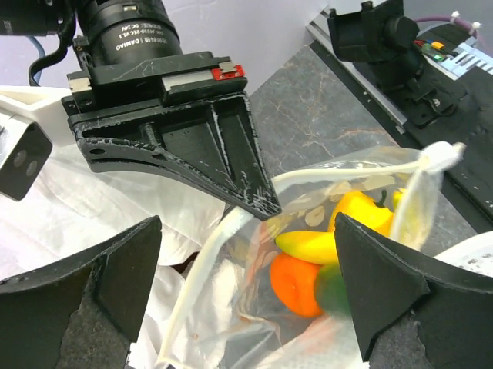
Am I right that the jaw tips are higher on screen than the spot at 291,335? yes
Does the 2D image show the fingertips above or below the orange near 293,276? above
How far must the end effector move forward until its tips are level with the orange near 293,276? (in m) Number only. 0.048
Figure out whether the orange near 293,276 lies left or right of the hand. right
